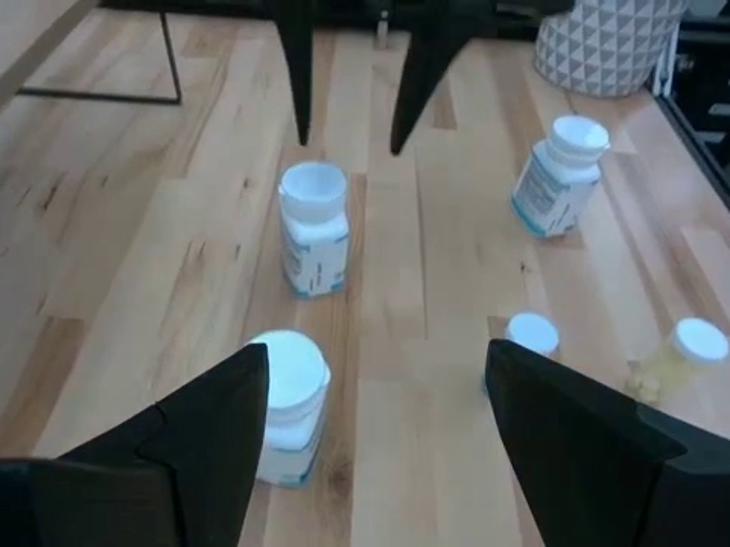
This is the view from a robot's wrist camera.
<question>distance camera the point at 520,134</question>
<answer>around 50.6 cm</answer>
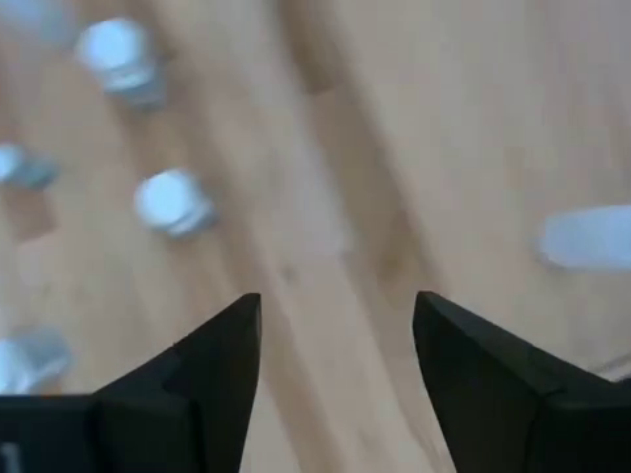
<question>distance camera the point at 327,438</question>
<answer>around 40.8 cm</answer>
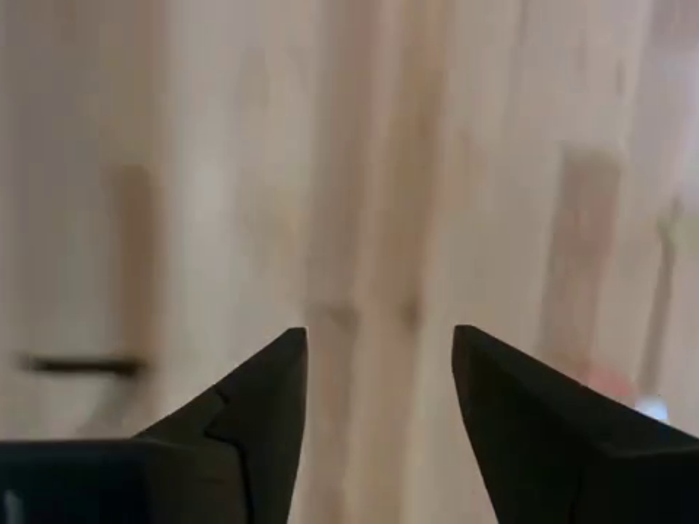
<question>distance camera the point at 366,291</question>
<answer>around 32.2 cm</answer>
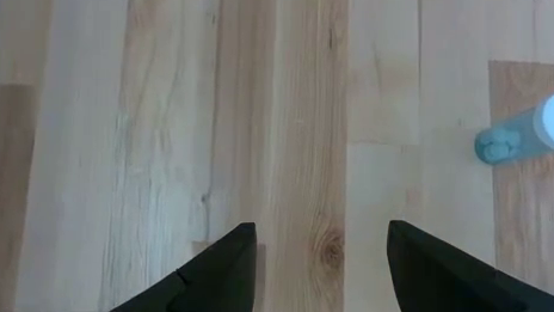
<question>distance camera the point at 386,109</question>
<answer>around 22.9 cm</answer>
